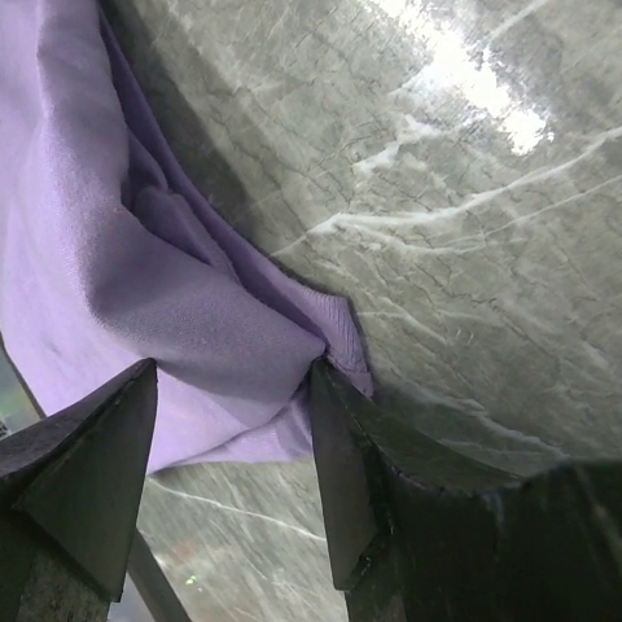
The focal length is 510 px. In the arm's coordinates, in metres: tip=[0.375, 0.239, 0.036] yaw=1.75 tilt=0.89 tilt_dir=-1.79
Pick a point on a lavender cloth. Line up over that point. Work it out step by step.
Lavender cloth: at (117, 268)
Where the gripper would land: (231, 371)
Error right in the image ≈ -0.022 m
Error up in the image ≈ 0.032 m
Image right, in the arm's axes = (cos(yaw), sin(yaw)) = (cos(1.75), sin(1.75)) = (-0.178, 0.984)
Image up, in the arm's axes = (-sin(yaw), cos(yaw)) = (-0.984, -0.178)
Move = error right × image right + error up × image up = -0.022 × (-0.178, 0.984) + 0.032 × (-0.984, -0.178) = (-0.028, -0.027) m
New position = tip + move = (0.375, 0.239) + (-0.028, -0.027) = (0.347, 0.212) m
Length of the move = √((-0.028)² + (-0.027)²) = 0.039 m
Already lined up (within 0.02 m)? 0.039 ≥ 0.02, so no
